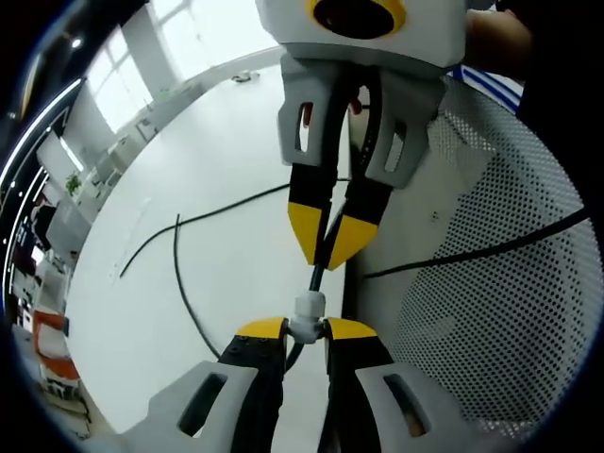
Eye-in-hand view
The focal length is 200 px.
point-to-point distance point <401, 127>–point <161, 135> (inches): 52.2
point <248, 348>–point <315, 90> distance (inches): 5.0
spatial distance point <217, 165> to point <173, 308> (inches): 14.4
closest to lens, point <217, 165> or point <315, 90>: point <315, 90>
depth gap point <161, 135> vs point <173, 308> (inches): 24.1
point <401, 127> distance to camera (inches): 3.1
